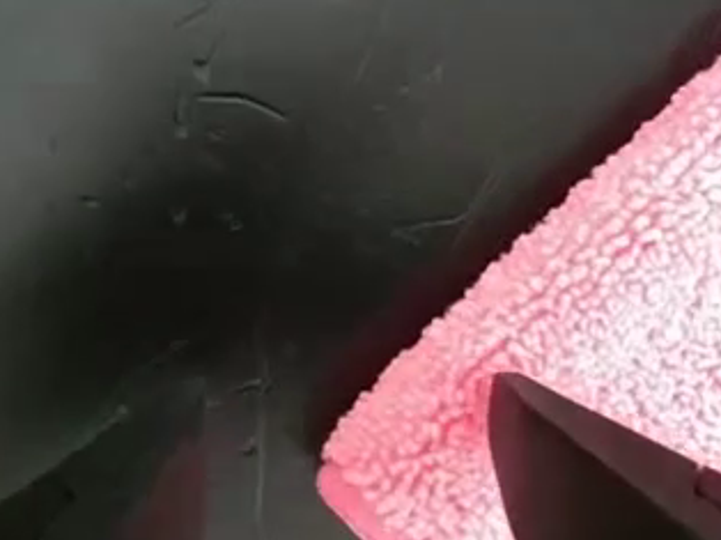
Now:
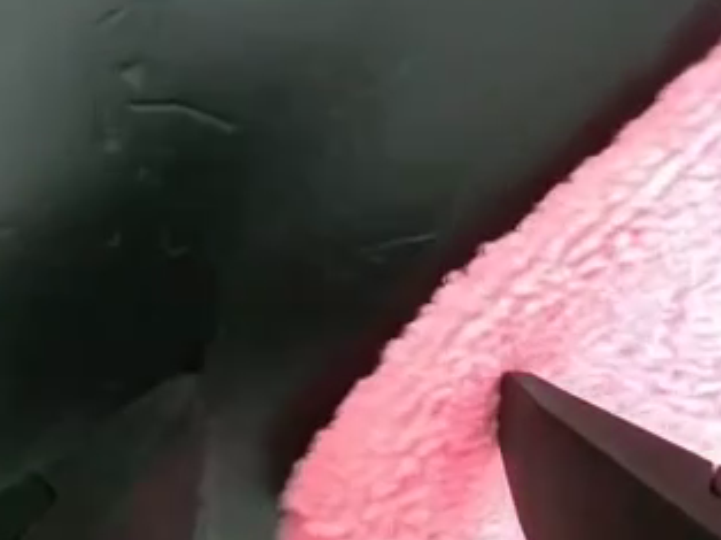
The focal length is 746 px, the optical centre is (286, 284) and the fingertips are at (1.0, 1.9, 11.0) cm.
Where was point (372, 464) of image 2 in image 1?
[401, 425]
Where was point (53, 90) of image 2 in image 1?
[135, 83]
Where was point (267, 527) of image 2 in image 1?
[309, 473]
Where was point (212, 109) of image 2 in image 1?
[269, 102]
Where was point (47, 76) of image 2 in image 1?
[130, 71]
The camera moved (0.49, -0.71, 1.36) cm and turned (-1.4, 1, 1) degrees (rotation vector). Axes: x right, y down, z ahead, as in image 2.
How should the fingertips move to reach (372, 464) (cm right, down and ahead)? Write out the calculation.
Match in image 1: (401, 425)
Lens distortion: small
Without the rotation = (401, 425) rotated by (1.4, -1, -1) degrees = (390, 404)
Parallax in y = 404 - 464 = -60 px
Pixels from centre = 404 - 284 = 120 px
Depth = (focal length * move down - pixels from centre * move ahead) / parallax = (746 * (-0.71) - 120 * 1.36) / (-60) = (-529.66 - 163.2) / (-60) = -692.86 / (-60) = 11.5 cm
Right of the camera = (x - centre x) * depth / focal length = (372 - 286) * 11.5 / 746 = 1.3 cm
Down from the camera = (y - centre y) * depth / focal length = (464 - 284) * 11.5 / 746 = 2.8 cm
Offset = (right, down, depth) - fingertips = (1.3, 2.8, 11.5) - (1.0, 1.9, 11.0) = (0.3, 0.9, 0.5) cm
Between the fingers? maybe
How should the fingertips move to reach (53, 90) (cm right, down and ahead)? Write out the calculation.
Match in image 1: (135, 83)
Lens distortion: small
Without the rotation = (135, 83) rotated by (1.4, -1, -1) degrees = (117, 65)
Parallax in x = 117 - 53 = 64 px
Pixels from centre = 117 - 286 = -169 px
Depth = (focal length * move right - pixels from centre * move ahead) / parallax = (746 * 0.49 - (-169) * 1.36) / 64 = (365.54 - (-229.84)) / 64 = 595.38 / 64 = 9.3 cm
Right of the camera = (x - centre x) * depth / focal length = (53 - 286) * 9.3 / 746 = -2.9 cm
Down from the camera = (y - centre y) * depth / focal length = (90 - 284) * 9.3 / 746 = -2.4 cm
Offset = (right, down, depth) - fingertips = (-2.9, -2.4, 9.3) - (1.0, 1.9, 11.0) = (-3.9, -4.3, -1.7) cm
Between the fingers? no
